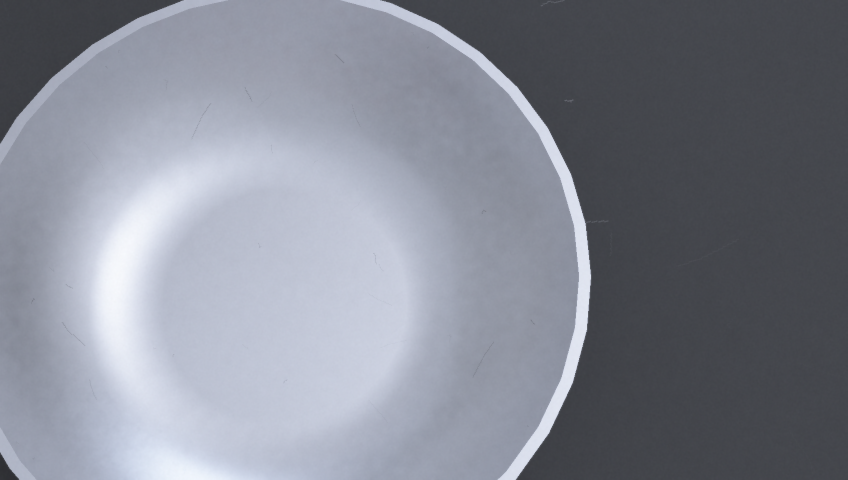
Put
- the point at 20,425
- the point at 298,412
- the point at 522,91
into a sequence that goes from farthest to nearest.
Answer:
1. the point at 522,91
2. the point at 298,412
3. the point at 20,425

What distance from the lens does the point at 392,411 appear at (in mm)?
404

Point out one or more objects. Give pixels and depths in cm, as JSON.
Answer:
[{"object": "bowl", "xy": [284, 254], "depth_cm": 41.7}]

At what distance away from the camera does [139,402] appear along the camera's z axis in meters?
0.40

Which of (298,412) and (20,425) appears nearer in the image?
(20,425)

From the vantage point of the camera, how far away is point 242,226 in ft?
1.38

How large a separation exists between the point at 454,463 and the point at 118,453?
0.288 feet

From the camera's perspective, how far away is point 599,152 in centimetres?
43.1

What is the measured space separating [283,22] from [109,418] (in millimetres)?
117

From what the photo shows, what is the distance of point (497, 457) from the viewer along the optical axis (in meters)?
0.38

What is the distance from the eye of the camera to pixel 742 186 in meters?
0.43

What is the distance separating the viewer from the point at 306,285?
1.360ft

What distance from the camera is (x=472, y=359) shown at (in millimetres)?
402

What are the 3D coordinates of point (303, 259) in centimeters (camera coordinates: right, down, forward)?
(-3.4, 0.5, 41.7)

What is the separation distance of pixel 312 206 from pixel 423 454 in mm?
78

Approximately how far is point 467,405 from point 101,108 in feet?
0.42

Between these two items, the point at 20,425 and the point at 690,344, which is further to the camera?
the point at 690,344

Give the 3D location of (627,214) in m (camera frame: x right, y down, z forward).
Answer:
(0.058, -0.007, 0.425)
